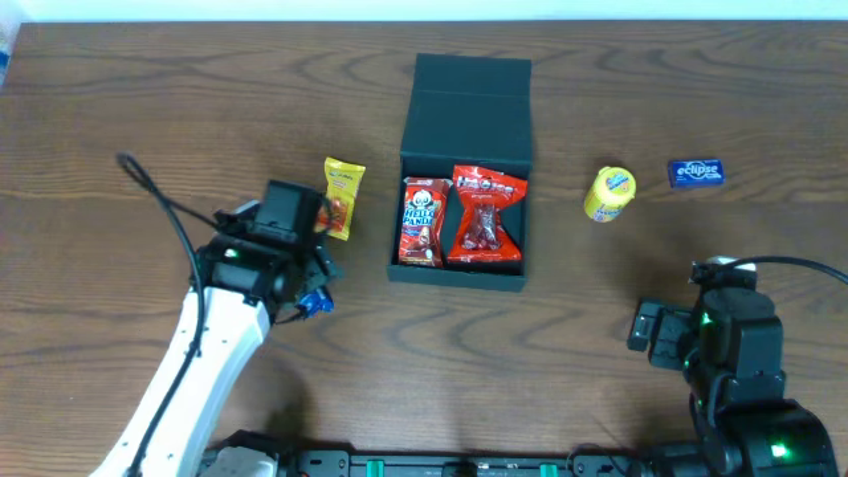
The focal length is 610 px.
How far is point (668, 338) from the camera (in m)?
0.64
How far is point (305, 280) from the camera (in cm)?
70.9
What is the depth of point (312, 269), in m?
0.71
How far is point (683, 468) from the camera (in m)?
0.67
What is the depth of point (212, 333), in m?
0.48
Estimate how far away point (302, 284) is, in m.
0.71
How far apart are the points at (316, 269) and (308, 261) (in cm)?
1.3
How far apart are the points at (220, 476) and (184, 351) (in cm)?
19.8
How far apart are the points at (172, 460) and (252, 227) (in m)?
0.23
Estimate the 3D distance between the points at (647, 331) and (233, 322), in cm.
43.8
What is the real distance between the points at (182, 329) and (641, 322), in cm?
46.8
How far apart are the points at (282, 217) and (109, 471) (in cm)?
26.0
